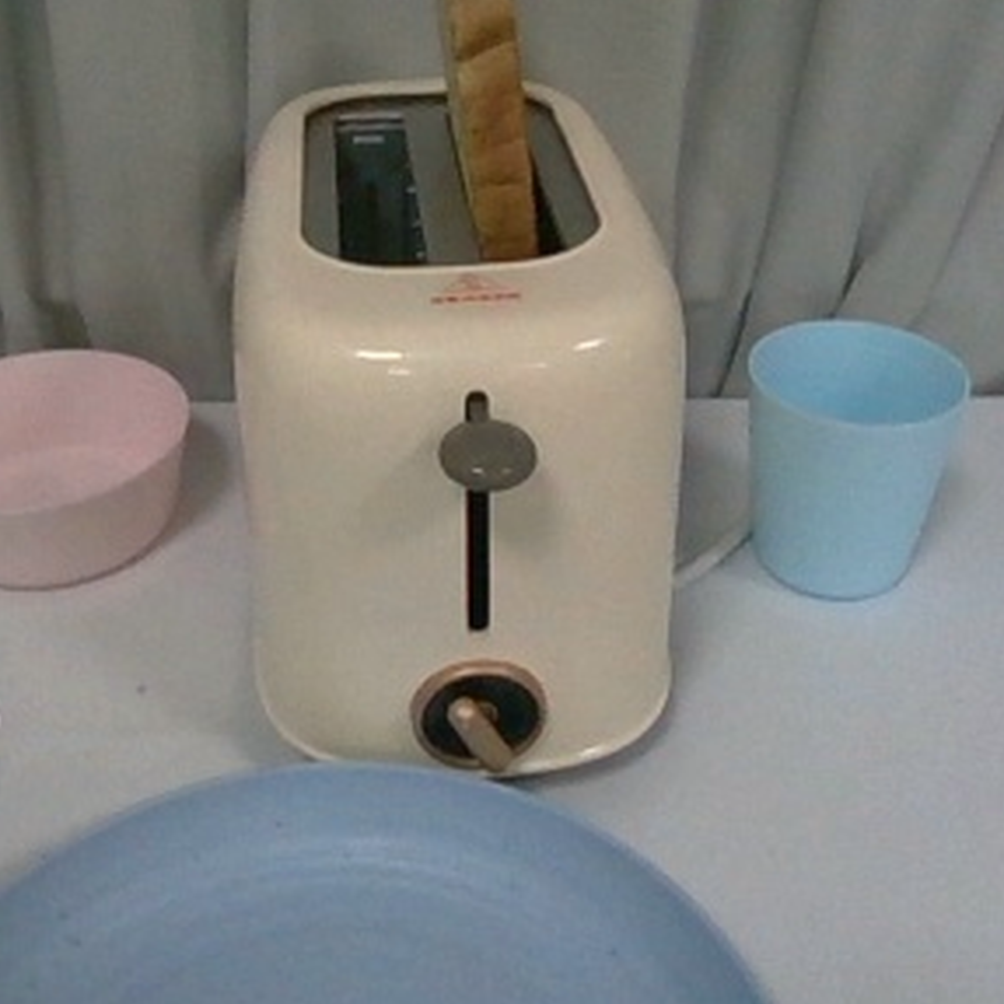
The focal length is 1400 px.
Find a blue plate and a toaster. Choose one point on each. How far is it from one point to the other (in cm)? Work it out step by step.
Blue plate: at (313, 981), depth ≈ 36.8 cm
Toaster: at (463, 421), depth ≈ 35.2 cm
Difference in the image plane ≈ 15.4 cm
Depth difference = 36.8 - 35.2 = 1.6 cm
Total distance = sqrt(difference in the image plane^2 + depth difference^2) = sqrt(15.4^2 + 1.6^2) = 15.5 cm
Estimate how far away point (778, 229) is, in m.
0.57
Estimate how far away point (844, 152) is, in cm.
54.8
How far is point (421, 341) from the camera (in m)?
0.36
